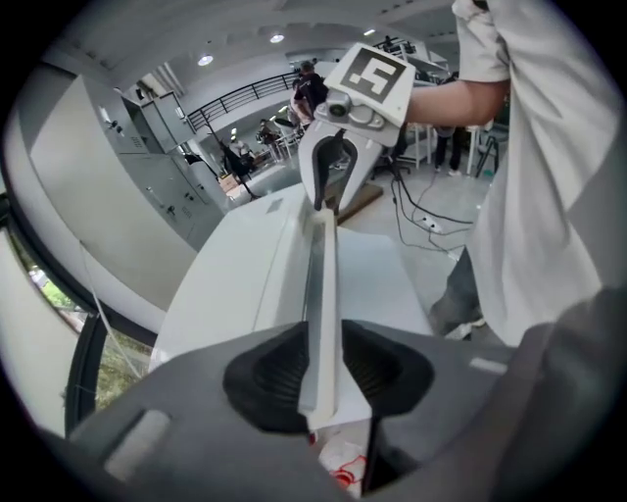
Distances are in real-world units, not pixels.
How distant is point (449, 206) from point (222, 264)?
79.01 inches

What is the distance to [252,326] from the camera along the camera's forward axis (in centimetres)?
12.2

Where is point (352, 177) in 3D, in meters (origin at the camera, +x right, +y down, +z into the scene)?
(0.036, -0.083, 0.160)

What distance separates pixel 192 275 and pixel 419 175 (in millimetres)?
2709

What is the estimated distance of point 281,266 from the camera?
15.3 centimetres

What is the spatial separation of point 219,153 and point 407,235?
6.133m

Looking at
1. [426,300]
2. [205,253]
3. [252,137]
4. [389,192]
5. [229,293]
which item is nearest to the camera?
[229,293]

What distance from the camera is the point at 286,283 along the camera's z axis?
143 millimetres

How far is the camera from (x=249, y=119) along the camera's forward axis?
4.143m

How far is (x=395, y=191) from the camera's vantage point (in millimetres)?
1790

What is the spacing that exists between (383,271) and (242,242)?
353 millimetres

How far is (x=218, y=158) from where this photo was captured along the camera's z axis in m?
4.159

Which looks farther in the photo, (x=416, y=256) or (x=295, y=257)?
(x=416, y=256)

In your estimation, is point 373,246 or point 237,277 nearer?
point 237,277

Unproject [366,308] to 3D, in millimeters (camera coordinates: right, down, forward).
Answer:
(112, 144, 341)

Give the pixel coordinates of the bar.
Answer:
(320, 285)

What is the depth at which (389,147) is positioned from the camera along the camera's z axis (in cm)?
14.1

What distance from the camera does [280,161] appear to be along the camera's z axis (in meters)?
4.426
